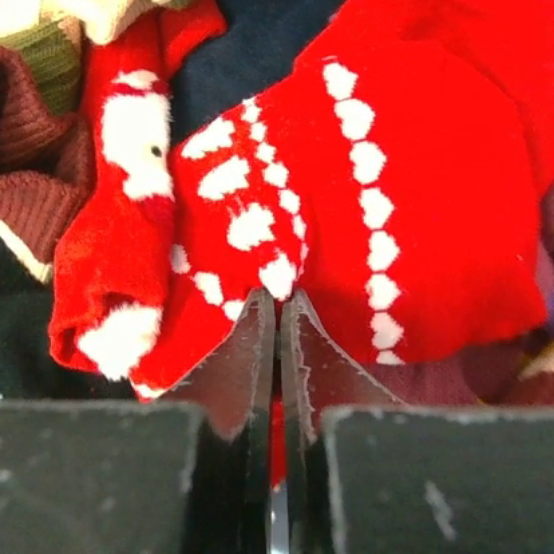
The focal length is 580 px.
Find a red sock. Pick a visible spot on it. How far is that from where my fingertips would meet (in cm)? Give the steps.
Where the fingertips would meet: at (280, 300), depth ≈ 15.0 cm
Red sock: at (361, 182), depth ≈ 13.8 cm
Ahead = object depth - fingertip depth = 13.8 - 15.0 = -1.2 cm
Right of the fingertips ≈ 2.0 cm
Down from the fingertips ≈ -2.9 cm
Straight-line distance = √(ahead² + right² + down²) = √((-1.2)² + 2.0² + (-2.9)²) = 3.7 cm
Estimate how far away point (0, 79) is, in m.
0.153
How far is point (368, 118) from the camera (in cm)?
14.0
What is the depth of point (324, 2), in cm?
17.6
